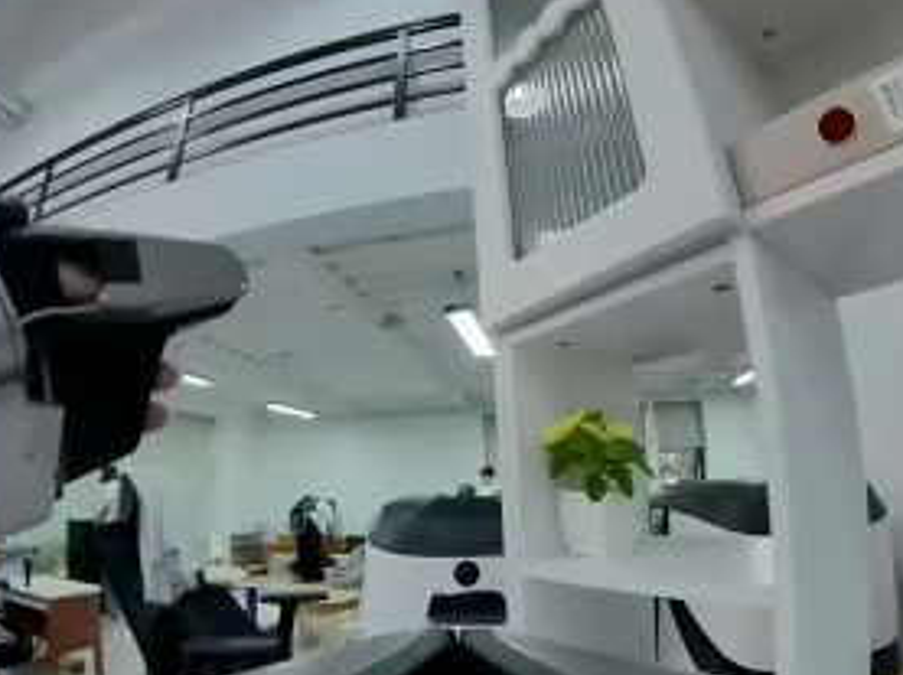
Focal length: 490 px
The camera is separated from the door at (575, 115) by 442 mm.
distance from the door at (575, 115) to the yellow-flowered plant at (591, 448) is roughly 333 mm
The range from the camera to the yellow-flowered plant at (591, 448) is 487 mm.
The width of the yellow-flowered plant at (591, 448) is 105 mm.
